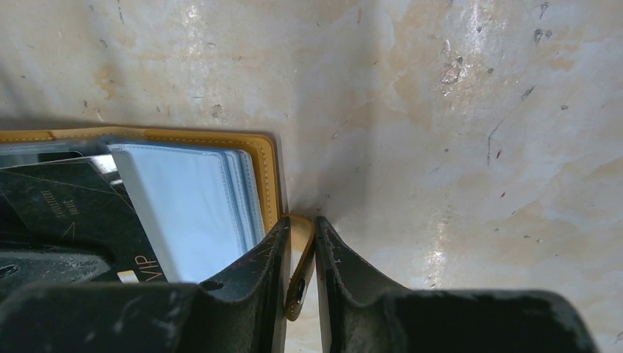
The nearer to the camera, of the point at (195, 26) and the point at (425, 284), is the point at (195, 26).
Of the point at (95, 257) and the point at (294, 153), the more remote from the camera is the point at (95, 257).
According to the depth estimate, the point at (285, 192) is 14.4 centimetres from the camera.
